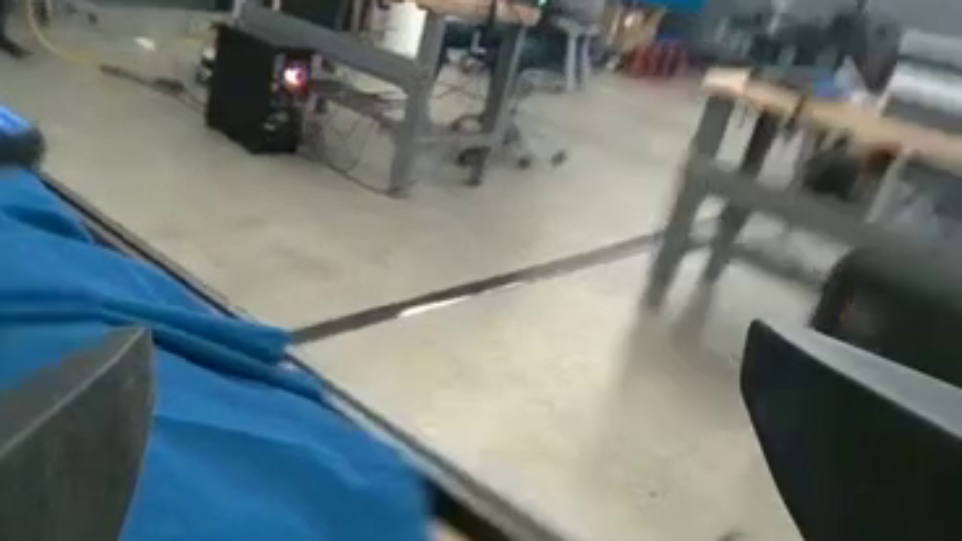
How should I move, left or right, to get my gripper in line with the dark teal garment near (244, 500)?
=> Left
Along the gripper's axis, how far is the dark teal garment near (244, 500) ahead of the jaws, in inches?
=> 5.3 inches
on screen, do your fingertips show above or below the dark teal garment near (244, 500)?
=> Above
